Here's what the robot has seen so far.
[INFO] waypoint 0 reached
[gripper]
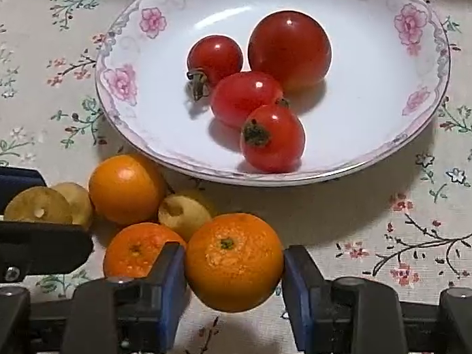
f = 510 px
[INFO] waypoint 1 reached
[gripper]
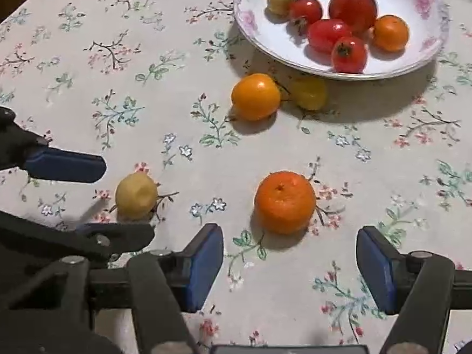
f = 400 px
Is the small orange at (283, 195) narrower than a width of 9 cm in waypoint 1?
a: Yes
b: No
a
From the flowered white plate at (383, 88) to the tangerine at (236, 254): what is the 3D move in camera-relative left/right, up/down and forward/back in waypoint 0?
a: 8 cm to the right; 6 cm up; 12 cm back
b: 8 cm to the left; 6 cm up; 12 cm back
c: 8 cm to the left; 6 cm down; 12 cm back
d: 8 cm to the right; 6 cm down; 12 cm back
c
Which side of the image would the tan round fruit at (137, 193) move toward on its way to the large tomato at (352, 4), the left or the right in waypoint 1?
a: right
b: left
a
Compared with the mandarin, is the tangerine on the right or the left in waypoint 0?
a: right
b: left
a
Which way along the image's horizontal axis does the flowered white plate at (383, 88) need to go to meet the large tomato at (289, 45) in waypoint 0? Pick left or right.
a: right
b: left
b
